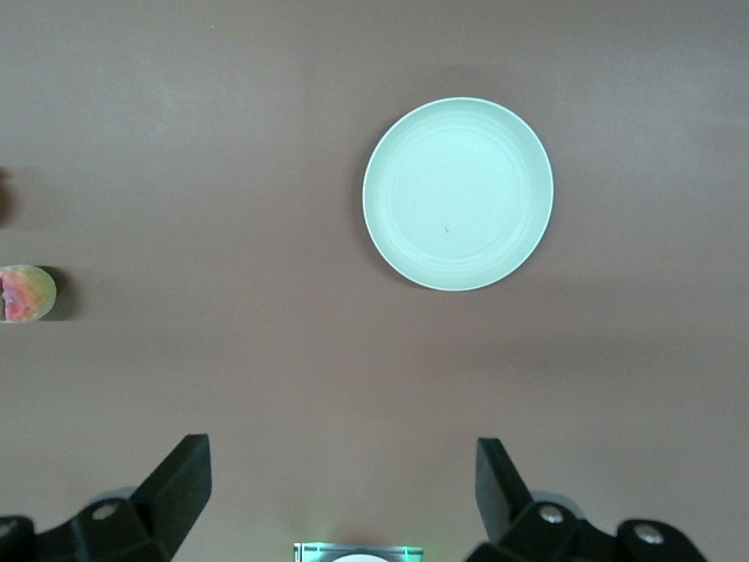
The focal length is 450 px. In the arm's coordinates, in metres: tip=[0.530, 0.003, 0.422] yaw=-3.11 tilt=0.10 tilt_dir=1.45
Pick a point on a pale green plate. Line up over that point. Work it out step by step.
Pale green plate: pixel (459, 184)
Where the gripper would land: (370, 260)
Offset right in the picture: about 0.108 m
Offset up in the picture: about 0.093 m
Picture right, in the arm's axes = (cos(yaw), sin(yaw)) = (cos(-3.11), sin(-3.11)) = (-1.000, -0.032)
Picture up, in the arm's axes = (-sin(yaw), cos(yaw)) = (0.032, -1.000)
Move = offset right * picture right + offset up * picture up = 0.108 * (-1.000, -0.032) + 0.093 * (0.032, -1.000) = (-0.105, -0.096) m
Goal = tip + move = (0.530, 0.003) + (-0.105, -0.096) = (0.425, -0.093) m
Distance to move = sqrt((-0.105)^2 + (-0.096)^2) = 0.142 m
Lined up before moving (within 0.02 m)? 0.142 >= 0.02, so no
